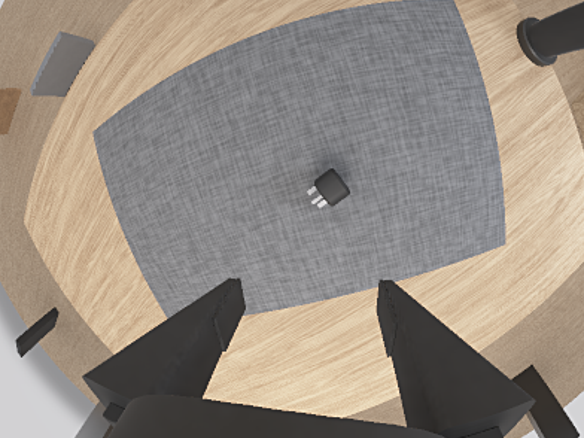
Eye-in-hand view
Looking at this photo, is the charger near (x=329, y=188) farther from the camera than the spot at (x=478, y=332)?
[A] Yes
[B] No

B

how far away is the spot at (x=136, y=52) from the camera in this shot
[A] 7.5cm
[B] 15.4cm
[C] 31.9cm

C

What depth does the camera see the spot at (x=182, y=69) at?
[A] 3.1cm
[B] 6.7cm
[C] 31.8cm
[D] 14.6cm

C

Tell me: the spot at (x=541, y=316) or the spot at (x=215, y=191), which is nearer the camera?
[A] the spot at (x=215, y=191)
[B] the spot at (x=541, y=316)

A

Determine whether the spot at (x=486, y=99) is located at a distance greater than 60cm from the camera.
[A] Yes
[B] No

B

